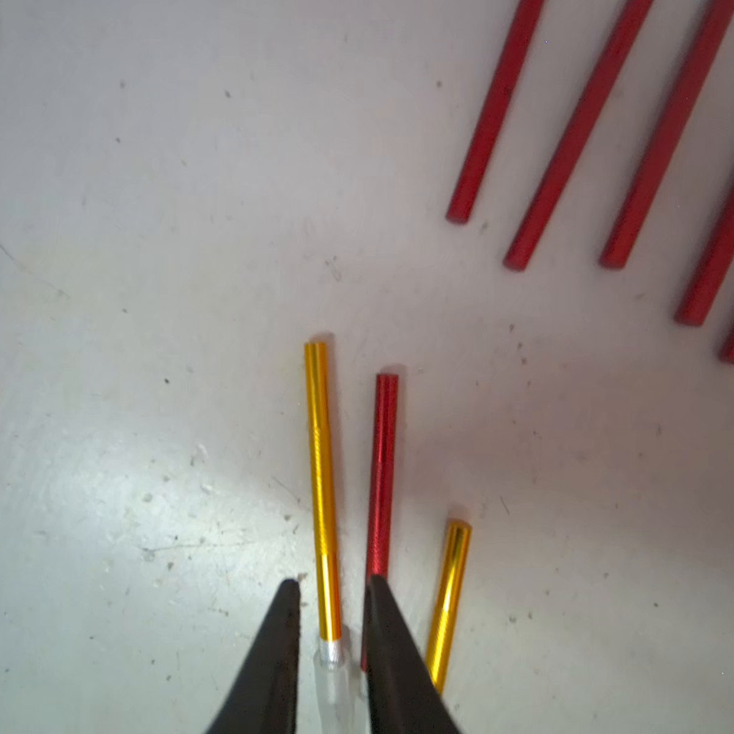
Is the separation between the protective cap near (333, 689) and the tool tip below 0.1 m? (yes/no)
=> yes
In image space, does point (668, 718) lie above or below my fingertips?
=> below
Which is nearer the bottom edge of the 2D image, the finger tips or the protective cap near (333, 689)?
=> the protective cap near (333, 689)
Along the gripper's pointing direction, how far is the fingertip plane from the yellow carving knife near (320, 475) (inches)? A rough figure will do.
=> 2 in
